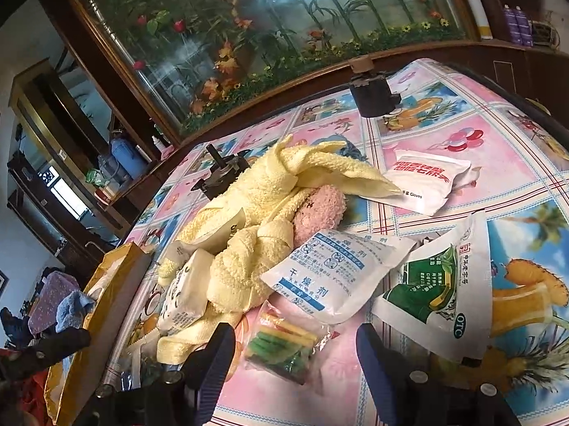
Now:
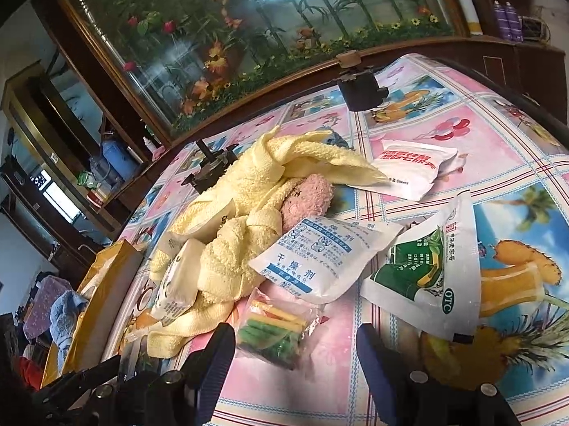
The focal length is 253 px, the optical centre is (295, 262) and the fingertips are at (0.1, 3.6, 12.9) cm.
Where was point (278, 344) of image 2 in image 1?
[289, 359]
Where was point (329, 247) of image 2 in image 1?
[342, 263]
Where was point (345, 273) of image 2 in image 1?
[358, 291]
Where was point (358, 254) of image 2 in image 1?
[371, 270]
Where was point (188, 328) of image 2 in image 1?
[197, 336]
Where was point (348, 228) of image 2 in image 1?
[361, 243]
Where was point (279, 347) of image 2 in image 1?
[291, 362]
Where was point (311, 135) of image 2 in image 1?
[325, 145]
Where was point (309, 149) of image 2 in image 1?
[323, 160]
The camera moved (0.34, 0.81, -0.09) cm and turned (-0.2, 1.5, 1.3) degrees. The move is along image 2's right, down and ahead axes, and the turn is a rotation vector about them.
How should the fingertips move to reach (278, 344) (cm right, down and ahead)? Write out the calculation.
In image 1: (289, 359)
Lens distortion: too large to triangulate
Depth by eye ≈ 13.4 cm
Right of the camera ≈ -0.9 cm
Down from the camera ≈ 4.5 cm
From the fingertips = (right, down, depth) - fingertips = (-0.9, 4.5, 13.4) - (0.1, 3.6, 12.9) = (-1.0, 0.9, 0.5) cm
Would closing now pinch that exact spot? yes
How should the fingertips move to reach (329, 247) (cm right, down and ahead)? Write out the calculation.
In image 1: (342, 263)
Lens distortion: small
Without the rotation = (342, 263) rotated by (0.2, -1.5, -1.3) degrees = (335, 261)
Disparity in y = 261 - 247 = 14 px
Pixels from centre = 261 - 262 = -1 px
Depth = (focal length * move down - pixels from centre * move ahead) / disparity = (253 * 0.81 - (-1) * (-0.09)) / 14 = (204.93 - 0.09) / 14 = 204.84 / 14 = 14.6 cm
Right of the camera = (x - centre x) * depth / focal length = (329 - 295) * 14.6 / 253 = 2.0 cm
Down from the camera = (y - centre y) * depth / focal length = (247 - 262) * 14.6 / 253 = -0.9 cm
From the fingertips = (right, down, depth) - fingertips = (2.0, -0.9, 14.6) - (0.1, 3.6, 12.9) = (1.9, -4.5, 1.7) cm
Would closing now pinch that exact spot? no
